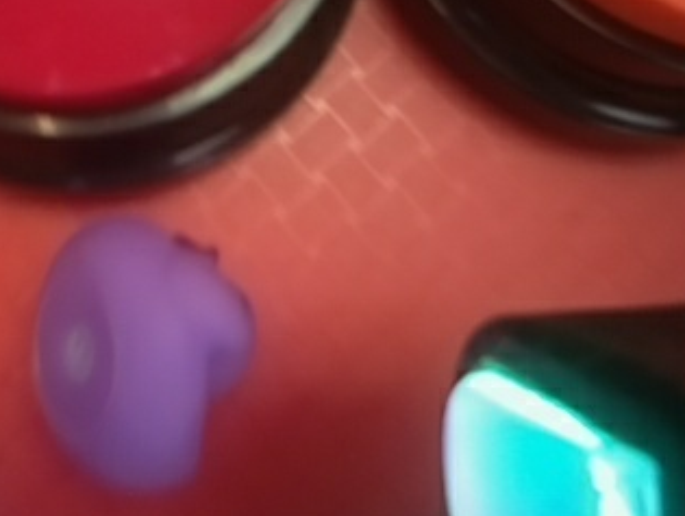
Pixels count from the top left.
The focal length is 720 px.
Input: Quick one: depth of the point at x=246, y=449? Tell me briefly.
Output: About 109mm from the camera.
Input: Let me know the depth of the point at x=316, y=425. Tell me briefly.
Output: 111mm or so.
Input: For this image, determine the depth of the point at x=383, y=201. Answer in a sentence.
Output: I'd estimate 115mm.
